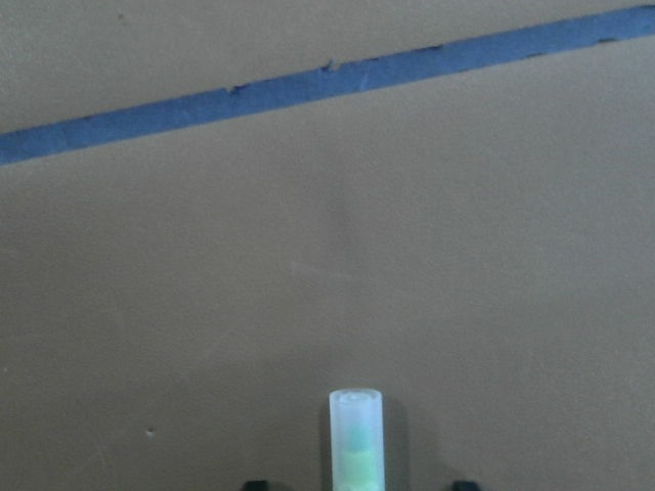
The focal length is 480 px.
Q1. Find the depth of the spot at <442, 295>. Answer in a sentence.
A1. It's roughly 15.0 cm from the lens.

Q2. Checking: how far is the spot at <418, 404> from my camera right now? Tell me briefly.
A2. Roughly 15.0 cm.

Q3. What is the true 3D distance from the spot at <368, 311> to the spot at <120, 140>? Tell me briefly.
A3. Approximately 9.6 cm.

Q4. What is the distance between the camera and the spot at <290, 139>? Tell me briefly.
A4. Around 15.2 cm.

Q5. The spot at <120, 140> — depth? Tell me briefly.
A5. Around 15.2 cm.

